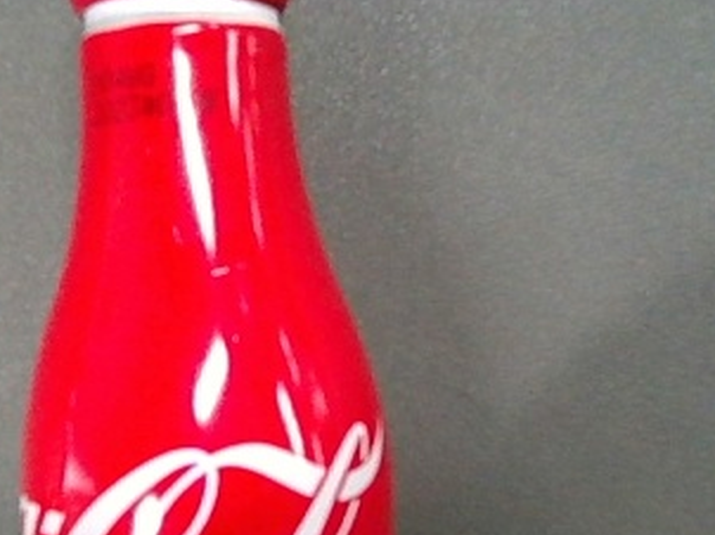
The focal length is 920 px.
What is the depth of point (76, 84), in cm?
14.8
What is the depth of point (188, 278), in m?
0.101
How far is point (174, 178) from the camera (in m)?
0.102
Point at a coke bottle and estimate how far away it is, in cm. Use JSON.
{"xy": [207, 505], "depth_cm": 9.9}
